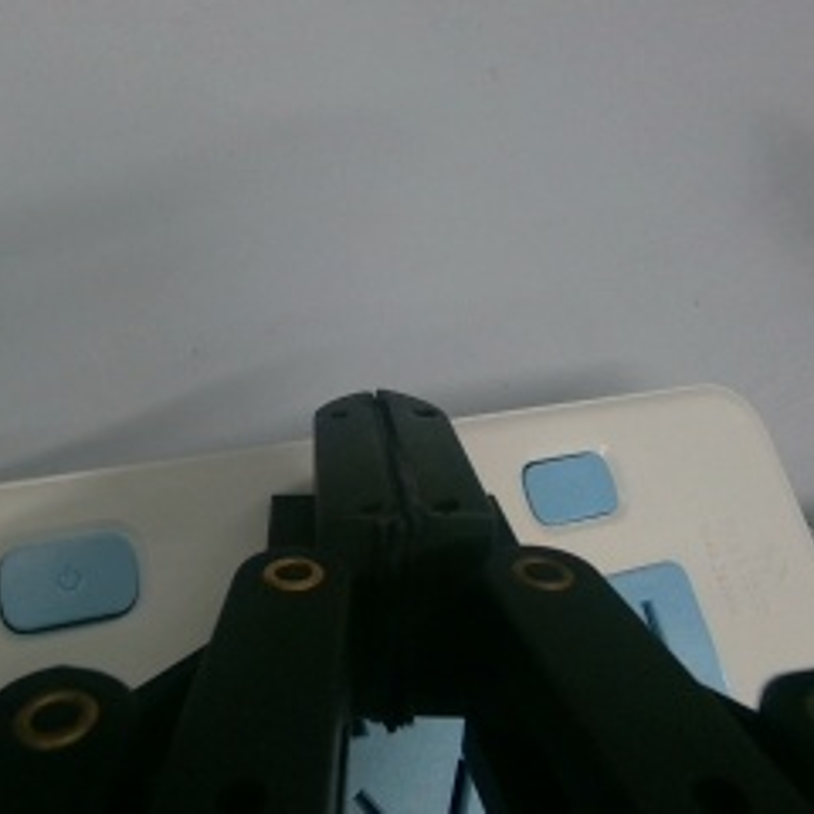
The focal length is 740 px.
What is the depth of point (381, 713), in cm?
8.1
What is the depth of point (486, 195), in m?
0.187
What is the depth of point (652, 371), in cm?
18.3
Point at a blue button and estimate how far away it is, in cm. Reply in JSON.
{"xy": [69, 581], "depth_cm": 10.1}
